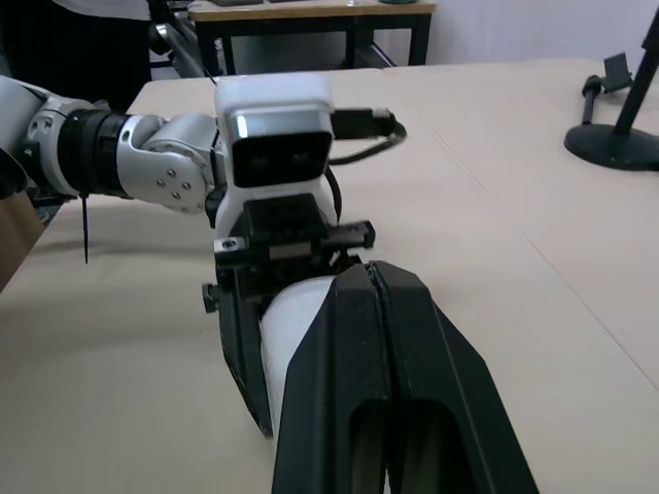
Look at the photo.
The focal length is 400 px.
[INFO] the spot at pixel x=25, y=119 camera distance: 255 millimeters
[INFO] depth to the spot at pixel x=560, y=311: 259 millimeters
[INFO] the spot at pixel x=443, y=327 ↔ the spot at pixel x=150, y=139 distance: 238 millimeters
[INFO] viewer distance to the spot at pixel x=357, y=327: 67 millimeters
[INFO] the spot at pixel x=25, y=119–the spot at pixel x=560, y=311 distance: 366 millimeters
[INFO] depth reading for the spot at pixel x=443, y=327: 70 millimeters
